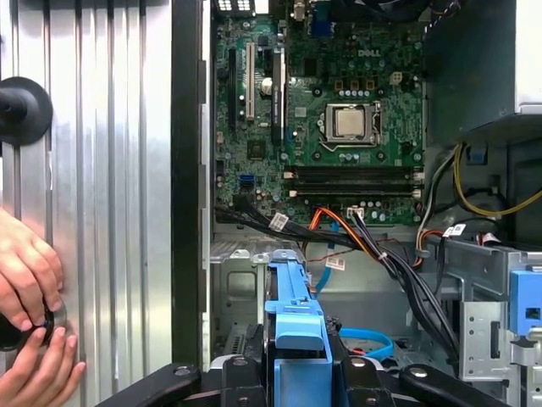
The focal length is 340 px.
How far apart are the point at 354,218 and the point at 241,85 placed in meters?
0.199

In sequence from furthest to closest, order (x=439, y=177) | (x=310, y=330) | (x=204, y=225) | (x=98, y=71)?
(x=98, y=71), (x=439, y=177), (x=204, y=225), (x=310, y=330)

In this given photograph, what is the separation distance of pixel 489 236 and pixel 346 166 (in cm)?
16.3

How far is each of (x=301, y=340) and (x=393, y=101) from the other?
0.349 meters

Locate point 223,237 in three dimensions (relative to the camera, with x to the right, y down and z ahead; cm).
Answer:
(-5.5, 3.5, 40.0)

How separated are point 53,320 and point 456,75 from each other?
52.7 centimetres

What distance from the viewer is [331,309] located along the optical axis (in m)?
0.415

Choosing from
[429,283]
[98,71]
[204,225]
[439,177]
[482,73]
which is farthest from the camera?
[98,71]

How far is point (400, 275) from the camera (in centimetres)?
33.3

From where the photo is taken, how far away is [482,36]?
0.963ft

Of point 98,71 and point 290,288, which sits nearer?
point 290,288

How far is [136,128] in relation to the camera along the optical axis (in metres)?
0.412

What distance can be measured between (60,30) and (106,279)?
314 mm

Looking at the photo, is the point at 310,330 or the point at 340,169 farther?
the point at 340,169

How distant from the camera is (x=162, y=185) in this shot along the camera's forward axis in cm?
41.2

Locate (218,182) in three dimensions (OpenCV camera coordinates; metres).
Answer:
(-0.060, -0.030, 0.390)

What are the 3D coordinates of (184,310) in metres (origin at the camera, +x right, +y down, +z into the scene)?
(-0.061, 0.073, 0.239)

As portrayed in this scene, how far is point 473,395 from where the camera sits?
0.096m

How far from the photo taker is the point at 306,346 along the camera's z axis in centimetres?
12.2

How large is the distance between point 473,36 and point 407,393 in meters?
0.328

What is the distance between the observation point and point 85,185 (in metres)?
0.416

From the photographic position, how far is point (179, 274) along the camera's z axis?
9.40 inches
